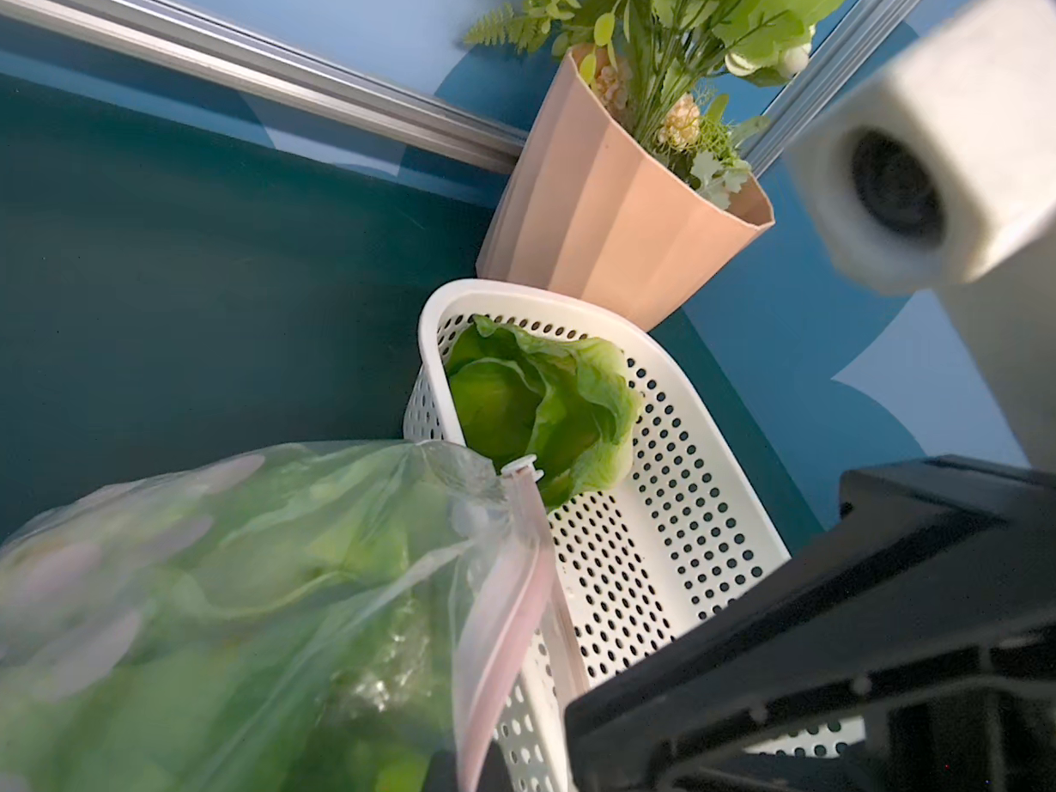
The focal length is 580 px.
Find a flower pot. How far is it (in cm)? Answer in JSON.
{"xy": [603, 221], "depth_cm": 38.7}
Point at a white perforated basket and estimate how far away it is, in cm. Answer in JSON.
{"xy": [675, 515], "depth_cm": 42.3}
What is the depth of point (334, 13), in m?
0.42
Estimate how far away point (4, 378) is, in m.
0.28
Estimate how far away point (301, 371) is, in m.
0.36
